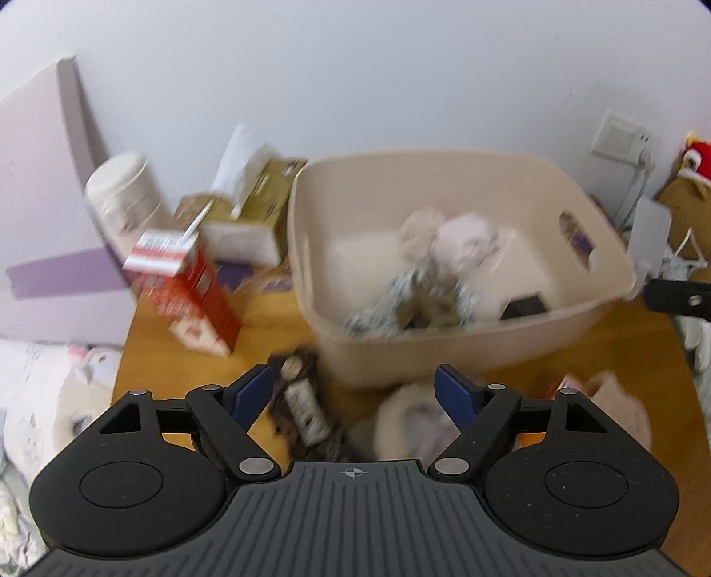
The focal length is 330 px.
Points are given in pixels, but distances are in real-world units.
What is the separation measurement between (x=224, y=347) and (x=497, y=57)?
484 mm

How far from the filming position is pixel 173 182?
1.484ft

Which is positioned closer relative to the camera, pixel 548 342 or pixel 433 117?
pixel 548 342

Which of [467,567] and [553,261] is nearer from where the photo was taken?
[467,567]

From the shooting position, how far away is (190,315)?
0.852ft

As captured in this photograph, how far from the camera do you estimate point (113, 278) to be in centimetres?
45.1

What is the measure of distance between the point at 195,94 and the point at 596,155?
2.124ft

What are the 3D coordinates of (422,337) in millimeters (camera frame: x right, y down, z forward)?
(40, 26, 195)

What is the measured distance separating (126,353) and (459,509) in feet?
1.284

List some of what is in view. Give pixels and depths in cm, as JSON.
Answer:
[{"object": "pale fluffy cloth", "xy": [462, 239], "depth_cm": 31.2}, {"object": "blue-and-white patterned cloth", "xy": [386, 297], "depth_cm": 34.0}, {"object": "white bottle", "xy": [129, 195], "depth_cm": 21.2}, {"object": "beige basket", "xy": [445, 351], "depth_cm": 22.0}, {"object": "small black box", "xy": [525, 307], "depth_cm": 30.7}, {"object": "red carton", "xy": [187, 284], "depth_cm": 22.7}]

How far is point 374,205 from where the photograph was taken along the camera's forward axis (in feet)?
1.185

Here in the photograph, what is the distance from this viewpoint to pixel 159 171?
0.432 metres

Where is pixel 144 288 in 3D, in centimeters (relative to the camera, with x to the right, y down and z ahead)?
(-17.3, -0.4, 23.2)

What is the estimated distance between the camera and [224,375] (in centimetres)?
30.6

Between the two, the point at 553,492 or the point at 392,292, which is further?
the point at 392,292

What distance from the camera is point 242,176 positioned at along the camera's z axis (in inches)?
12.56

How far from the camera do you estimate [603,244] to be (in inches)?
10.57

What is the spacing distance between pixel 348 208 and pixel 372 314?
12.1 cm
